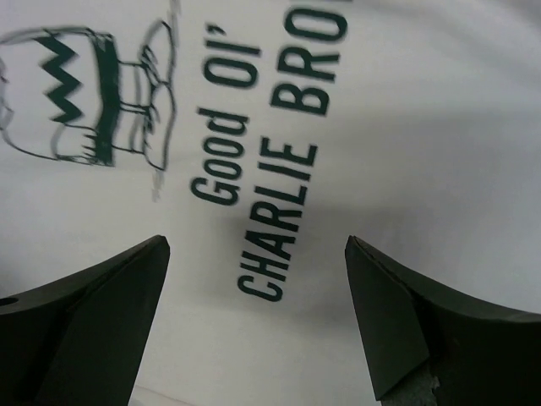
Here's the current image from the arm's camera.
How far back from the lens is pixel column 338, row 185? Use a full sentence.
The picture puts pixel column 338, row 185 at a depth of 18.0 cm.
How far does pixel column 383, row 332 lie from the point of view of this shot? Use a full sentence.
Along the camera's viewing axis, pixel column 383, row 332 is 10.3 cm out.
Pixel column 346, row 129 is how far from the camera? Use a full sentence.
The range from the camera to pixel column 346, row 129 is 16.9 cm.
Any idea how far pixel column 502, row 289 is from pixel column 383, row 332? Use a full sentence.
Going straight from pixel column 502, row 289 to pixel column 383, row 332 covers 12.0 cm.
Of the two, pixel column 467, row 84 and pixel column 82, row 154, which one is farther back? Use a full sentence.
Seen from the camera, of pixel column 467, row 84 and pixel column 82, row 154 the further one is pixel column 82, row 154.
